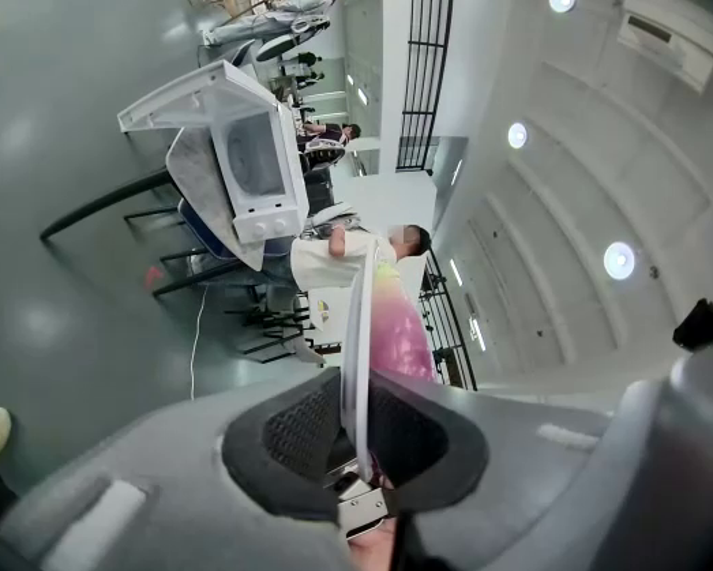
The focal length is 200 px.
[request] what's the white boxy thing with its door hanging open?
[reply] it's a microwave.
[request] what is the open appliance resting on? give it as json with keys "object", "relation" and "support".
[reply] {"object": "microwave", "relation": "on", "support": "table"}
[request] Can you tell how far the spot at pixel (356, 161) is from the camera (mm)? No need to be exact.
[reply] 4795
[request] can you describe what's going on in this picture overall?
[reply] it's a sideways view of a big indoor room with a grey floor, white walls and round ceiling lights. a gripper is holding something thin and pale in the foreground, with an open white microwave on a table beyond it. a person in a light top stands nearby, and there are more people and furniture further back.
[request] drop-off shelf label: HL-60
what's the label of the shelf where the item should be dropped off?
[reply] the drop-off shelf label is HL-60.
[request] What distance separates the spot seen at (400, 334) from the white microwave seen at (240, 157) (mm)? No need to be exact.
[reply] 786
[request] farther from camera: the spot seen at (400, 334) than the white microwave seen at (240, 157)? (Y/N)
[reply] N
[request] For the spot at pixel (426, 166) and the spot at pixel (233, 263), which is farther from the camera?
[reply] spot at pixel (426, 166)
